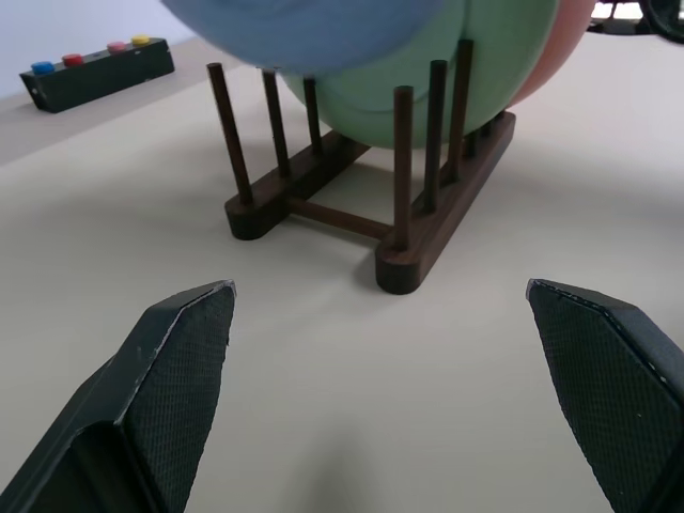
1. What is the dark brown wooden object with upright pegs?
It is a wooden dish rack.
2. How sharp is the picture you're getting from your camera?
Somewhat soft and slightly blurry.
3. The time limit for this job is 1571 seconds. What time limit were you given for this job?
1571 seconds.
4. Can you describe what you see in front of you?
I see pastel plates above and in a dark wooden rack on a pale surface, with a black box with coloured buttons behind and my two dark gripper fingers in the foreground.
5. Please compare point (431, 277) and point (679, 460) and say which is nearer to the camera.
Point (431, 277) and point (679, 460) differ in depth, and the closer of them is point (679, 460).
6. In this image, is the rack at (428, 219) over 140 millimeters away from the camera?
Yes.
